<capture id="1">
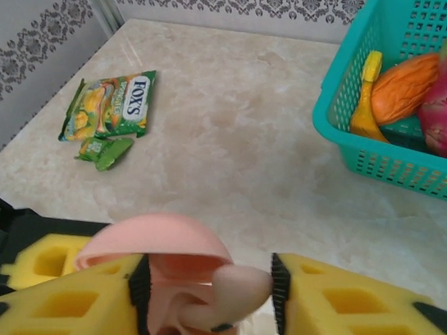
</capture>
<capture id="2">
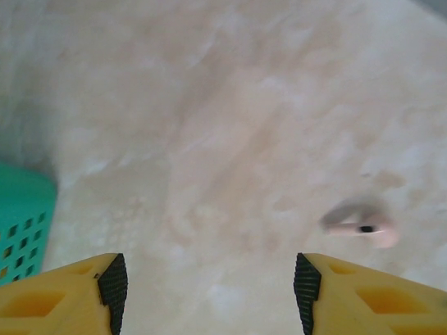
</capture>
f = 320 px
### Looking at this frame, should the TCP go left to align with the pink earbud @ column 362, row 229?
no

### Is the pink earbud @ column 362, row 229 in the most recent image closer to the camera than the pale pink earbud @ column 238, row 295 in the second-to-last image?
no

